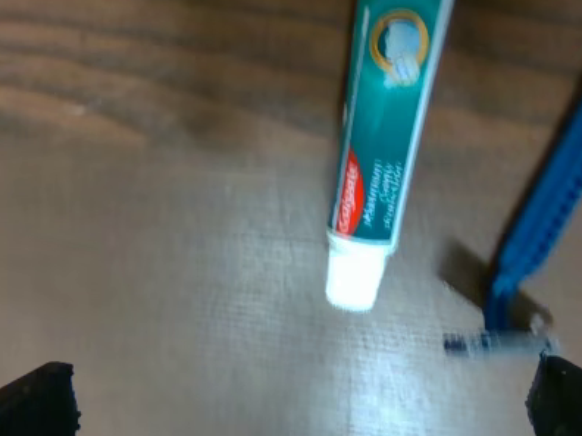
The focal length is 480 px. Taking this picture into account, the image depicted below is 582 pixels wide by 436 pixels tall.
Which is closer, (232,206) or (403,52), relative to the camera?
(403,52)

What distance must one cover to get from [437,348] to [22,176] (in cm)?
15.8

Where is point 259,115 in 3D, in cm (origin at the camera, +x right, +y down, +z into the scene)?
(-1.0, -3.2, 15.0)

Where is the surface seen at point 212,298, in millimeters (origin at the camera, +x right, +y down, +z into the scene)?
(-28, 29, 174)

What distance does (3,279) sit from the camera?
181 mm

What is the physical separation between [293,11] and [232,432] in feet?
0.521

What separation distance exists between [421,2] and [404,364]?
0.121 m

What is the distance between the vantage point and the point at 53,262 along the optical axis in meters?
0.176

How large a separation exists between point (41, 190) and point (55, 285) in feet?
0.123

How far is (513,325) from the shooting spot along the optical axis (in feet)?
0.536

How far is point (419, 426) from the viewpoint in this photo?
0.182 m

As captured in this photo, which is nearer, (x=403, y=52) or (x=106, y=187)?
(x=403, y=52)

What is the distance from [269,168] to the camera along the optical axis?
15.5cm

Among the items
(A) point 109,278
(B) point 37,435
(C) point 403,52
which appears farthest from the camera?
(A) point 109,278

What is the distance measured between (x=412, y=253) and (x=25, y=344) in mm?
155

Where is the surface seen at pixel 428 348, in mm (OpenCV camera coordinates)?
(49, 47, 170)

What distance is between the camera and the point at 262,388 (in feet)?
0.604

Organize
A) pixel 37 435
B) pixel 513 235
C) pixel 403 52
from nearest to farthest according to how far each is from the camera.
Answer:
pixel 37 435 < pixel 403 52 < pixel 513 235

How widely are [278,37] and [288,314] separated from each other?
9.4 centimetres

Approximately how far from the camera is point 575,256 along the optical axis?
0.504 feet

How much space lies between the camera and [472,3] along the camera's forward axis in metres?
0.133

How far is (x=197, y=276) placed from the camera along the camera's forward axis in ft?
0.562

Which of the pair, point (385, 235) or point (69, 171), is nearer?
point (385, 235)
